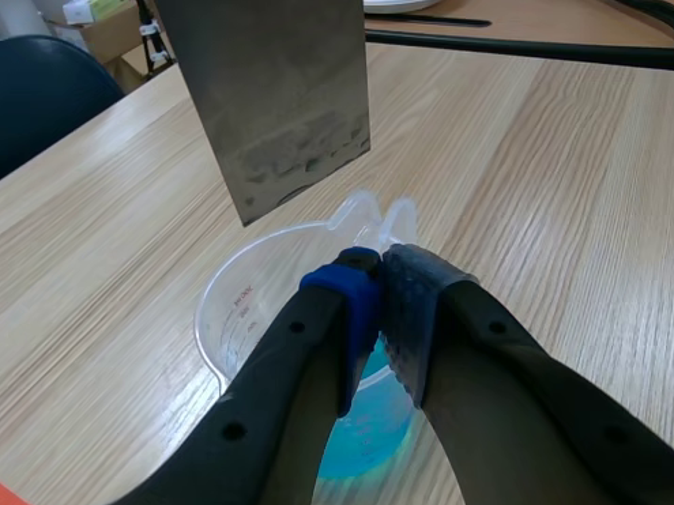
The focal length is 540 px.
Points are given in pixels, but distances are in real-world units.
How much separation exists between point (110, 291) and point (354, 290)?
0.971 ft

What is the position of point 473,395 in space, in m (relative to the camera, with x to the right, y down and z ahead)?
(0.023, 0.024, 0.092)

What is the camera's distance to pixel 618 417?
7.1 centimetres

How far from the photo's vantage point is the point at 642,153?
391mm

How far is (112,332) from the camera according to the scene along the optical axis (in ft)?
1.086

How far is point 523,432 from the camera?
77 millimetres

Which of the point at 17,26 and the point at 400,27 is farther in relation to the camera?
the point at 17,26

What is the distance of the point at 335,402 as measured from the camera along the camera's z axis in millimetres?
105

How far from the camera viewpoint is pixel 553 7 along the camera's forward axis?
600 mm

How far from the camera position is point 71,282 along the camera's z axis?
14.59 inches

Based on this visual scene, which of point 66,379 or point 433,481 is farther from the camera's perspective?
point 66,379

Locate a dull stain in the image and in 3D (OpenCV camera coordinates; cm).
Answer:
(301, 155), at (-1.0, -2.6, 14.5)

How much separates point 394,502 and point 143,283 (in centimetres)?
21.8

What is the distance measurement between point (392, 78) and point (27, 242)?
357 millimetres

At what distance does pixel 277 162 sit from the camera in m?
0.140

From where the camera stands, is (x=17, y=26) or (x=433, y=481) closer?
(x=433, y=481)

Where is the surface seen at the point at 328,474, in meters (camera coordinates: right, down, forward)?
(-0.004, 0.099, 0.240)

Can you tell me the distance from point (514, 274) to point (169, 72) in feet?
1.559
